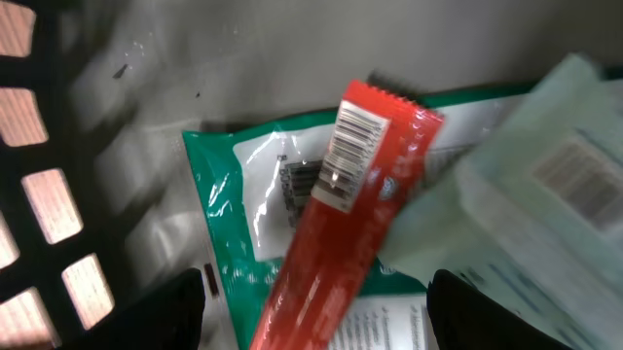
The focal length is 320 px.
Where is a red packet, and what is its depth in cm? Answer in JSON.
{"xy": [385, 127], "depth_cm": 10.3}
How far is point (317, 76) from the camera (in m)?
0.115
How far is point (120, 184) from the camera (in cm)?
13.0
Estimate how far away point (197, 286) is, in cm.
9.7
